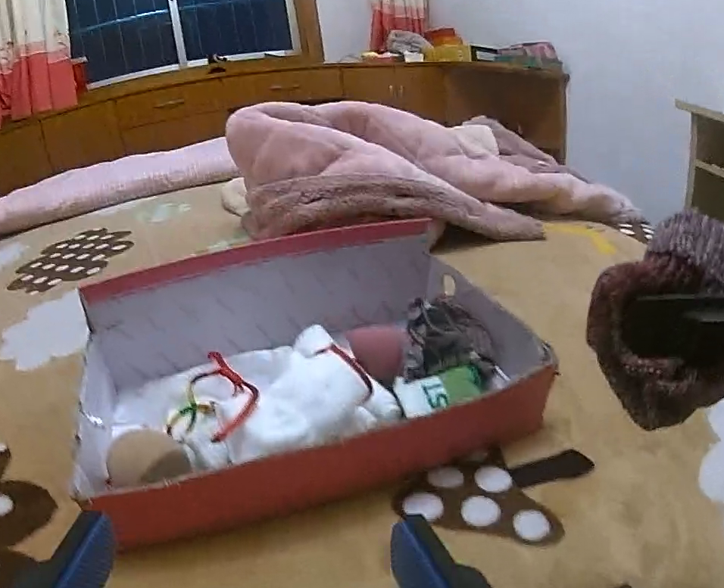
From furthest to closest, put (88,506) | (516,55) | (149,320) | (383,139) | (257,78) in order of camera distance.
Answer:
(257,78), (516,55), (383,139), (149,320), (88,506)

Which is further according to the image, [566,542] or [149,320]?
[149,320]

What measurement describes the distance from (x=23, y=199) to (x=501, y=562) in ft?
3.986

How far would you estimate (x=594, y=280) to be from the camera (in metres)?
0.498

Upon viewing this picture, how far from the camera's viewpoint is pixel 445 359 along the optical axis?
10.77 inches

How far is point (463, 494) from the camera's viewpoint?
23.5cm

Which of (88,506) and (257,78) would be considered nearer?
(88,506)

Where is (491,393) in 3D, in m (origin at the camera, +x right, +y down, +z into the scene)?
(0.072, 0.051, 0.243)

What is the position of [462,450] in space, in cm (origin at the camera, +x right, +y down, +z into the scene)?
(6.1, 8.7, 25.7)

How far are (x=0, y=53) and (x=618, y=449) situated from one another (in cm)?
283.7

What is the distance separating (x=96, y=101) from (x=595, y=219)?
217.5 cm

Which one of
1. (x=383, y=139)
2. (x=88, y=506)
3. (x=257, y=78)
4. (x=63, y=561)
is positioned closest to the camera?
(x=63, y=561)

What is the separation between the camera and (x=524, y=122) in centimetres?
213.9

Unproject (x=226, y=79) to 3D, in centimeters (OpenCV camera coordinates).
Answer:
(-60.6, -111.6, 211.4)

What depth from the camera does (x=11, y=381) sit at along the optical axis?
34.6cm

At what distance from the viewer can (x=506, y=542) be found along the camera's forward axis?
0.678 ft

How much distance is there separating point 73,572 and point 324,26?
9.835 feet

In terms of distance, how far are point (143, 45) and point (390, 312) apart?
2.780 metres

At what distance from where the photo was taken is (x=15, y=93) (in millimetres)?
1765

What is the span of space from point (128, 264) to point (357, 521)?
1.684 feet

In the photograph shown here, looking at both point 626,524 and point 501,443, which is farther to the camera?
point 501,443

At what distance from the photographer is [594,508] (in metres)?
0.224

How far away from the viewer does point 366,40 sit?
8.606 ft
